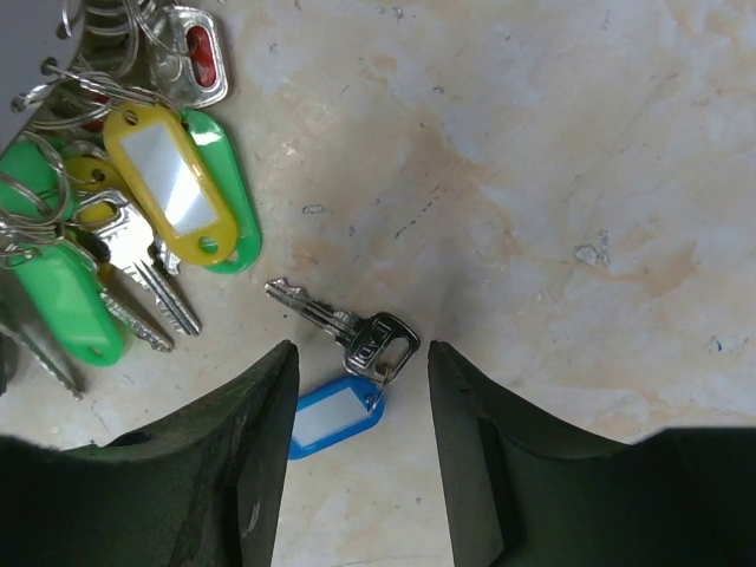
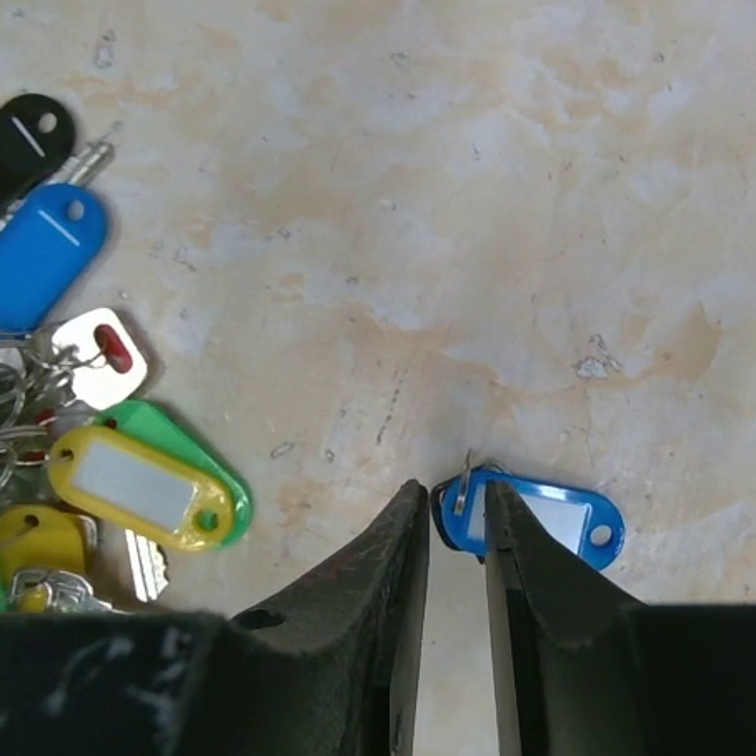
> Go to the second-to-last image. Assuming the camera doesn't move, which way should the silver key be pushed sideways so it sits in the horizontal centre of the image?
right
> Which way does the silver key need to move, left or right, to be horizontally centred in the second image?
right
